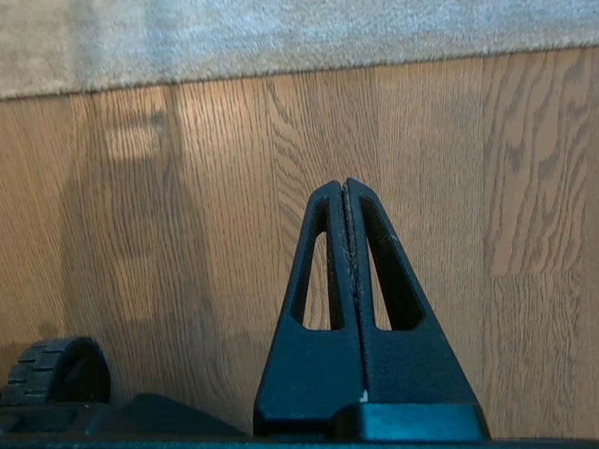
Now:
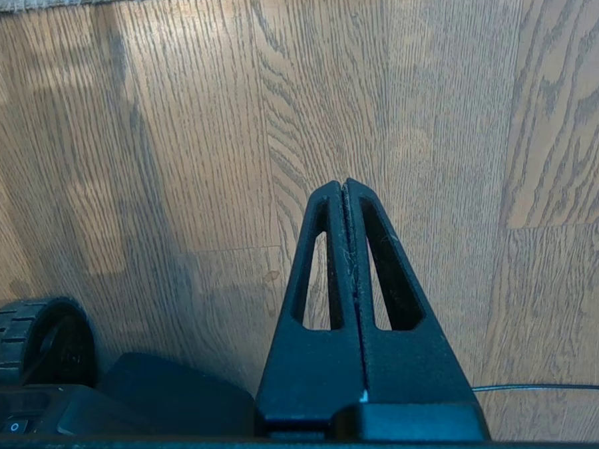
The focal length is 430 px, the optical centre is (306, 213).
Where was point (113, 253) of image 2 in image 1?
[136, 298]
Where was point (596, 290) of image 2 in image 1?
[581, 336]
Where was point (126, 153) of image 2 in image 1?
[157, 206]
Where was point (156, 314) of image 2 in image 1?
[170, 359]
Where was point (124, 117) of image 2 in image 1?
[158, 175]
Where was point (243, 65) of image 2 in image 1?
[259, 133]
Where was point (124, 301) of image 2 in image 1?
[142, 345]
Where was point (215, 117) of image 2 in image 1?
[234, 175]
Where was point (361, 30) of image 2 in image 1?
[355, 106]
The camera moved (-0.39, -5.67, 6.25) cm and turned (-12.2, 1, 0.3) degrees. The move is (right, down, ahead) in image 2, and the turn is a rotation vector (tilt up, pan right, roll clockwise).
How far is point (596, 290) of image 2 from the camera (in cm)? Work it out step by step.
In image 1: (581, 336)
Lens distortion: small
Without the rotation = (581, 336) rotated by (12.2, -1, -0.3) degrees = (561, 239)
Shift in y = 239 - 290 = -51 px
Pixels from centre = 239 - 213 = 26 px
Depth = (focal length · move down - pixels from centre · move ahead) / shift = (430 · (-5.67) - 26 · 6.25) / (-51) = (-2438.1 - 162.5) / (-51) = -2600.6 / (-51) = 51.0 cm
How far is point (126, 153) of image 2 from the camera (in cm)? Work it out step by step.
In image 1: (157, 206)
Lens distortion: small
Without the rotation = (157, 206) rotated by (12.2, -1, -0.3) degrees = (144, 113)
Shift in y = 113 - 153 = -40 px
Pixels from centre = 113 - 213 = -100 px
Depth = (focal length · move down - pixels from centre · move ahead) / shift = (430 · (-5.67) - (-100) · 6.25) / (-40) = (-2438.1 - (-625)) / (-40) = -1813.1 / (-40) = 45.3 cm
